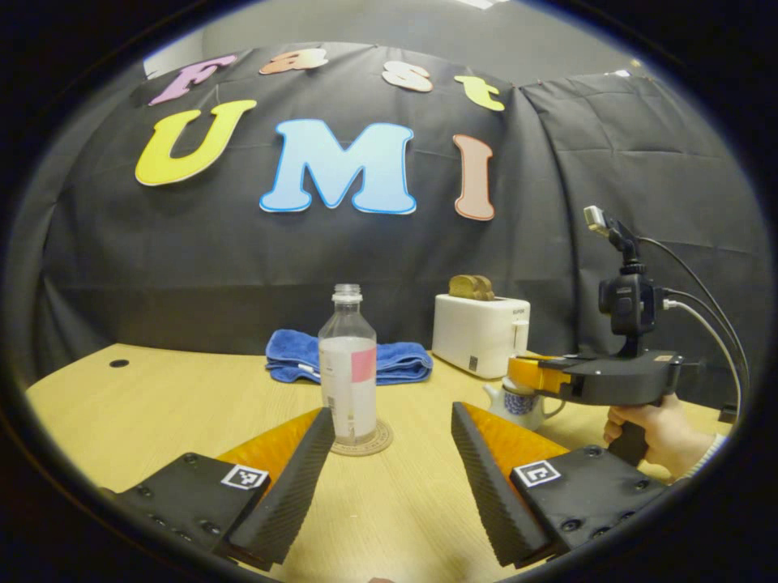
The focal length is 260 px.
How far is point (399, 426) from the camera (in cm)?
30.0
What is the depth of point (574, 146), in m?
0.642
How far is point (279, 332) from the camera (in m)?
0.526
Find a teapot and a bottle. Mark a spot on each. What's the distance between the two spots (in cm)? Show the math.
Teapot: pixel (516, 406), depth ≈ 26.0 cm
Bottle: pixel (347, 346), depth ≈ 24.3 cm
Offset in the image plane ≈ 21.7 cm
Depth offset = 26.0 − 24.3 = 1.7 cm
Distance = √(offset in the image plane² + depth offset²) = √(21.7² + 1.7²) = 21.8 cm
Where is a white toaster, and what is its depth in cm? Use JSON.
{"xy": [480, 329], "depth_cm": 46.2}
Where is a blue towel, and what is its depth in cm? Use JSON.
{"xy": [293, 361], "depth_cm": 44.8}
